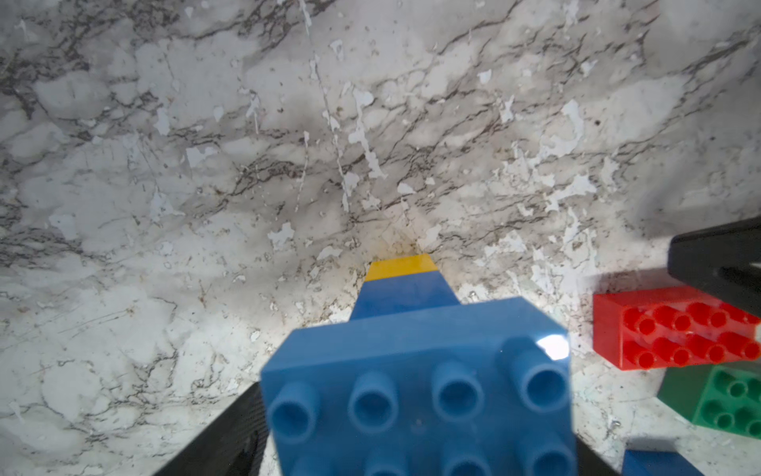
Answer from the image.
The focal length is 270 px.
To line the gripper up with the short blue brick at x=654, y=458, it needs to move 158 millimeters right.
Measured at the fingertips, my distance to the green brick at x=693, y=397 is 168 millimeters.
Only counting the approach direction, the short blue brick at x=654, y=458 is forward of the fingertip plane by 22 millimeters.
The up/down move of the end effector in its own frame that lines it up with the short blue brick at x=654, y=458 is 87 millimeters down.
